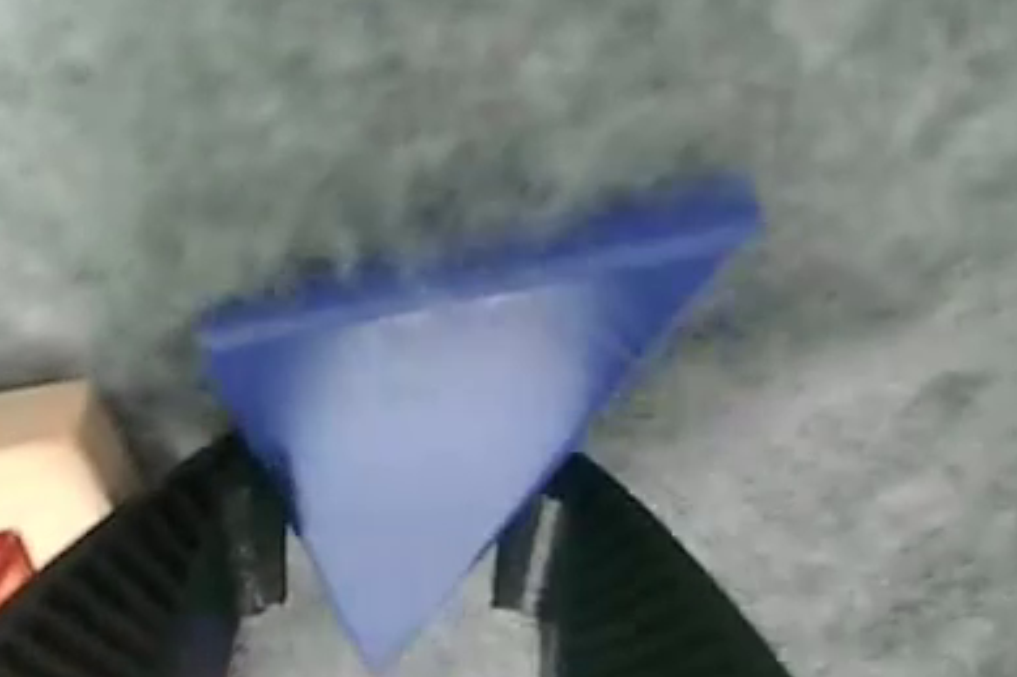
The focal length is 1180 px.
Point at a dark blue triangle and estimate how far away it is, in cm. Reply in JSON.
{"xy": [445, 377], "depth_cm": 10.3}
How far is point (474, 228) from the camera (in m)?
0.102
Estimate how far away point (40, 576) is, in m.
0.099
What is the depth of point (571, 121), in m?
0.097
